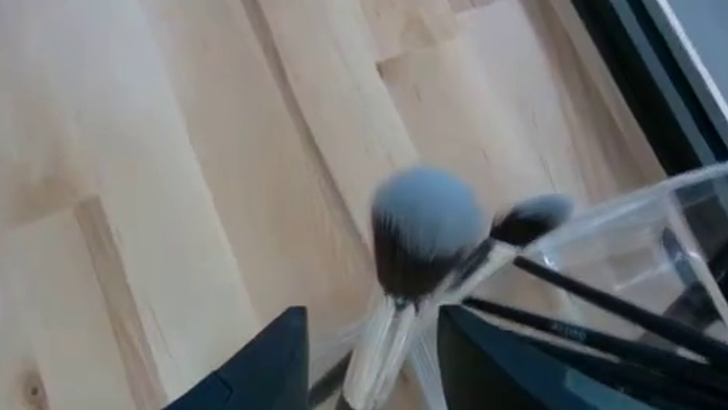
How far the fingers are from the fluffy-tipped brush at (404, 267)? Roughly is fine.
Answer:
around 2 cm
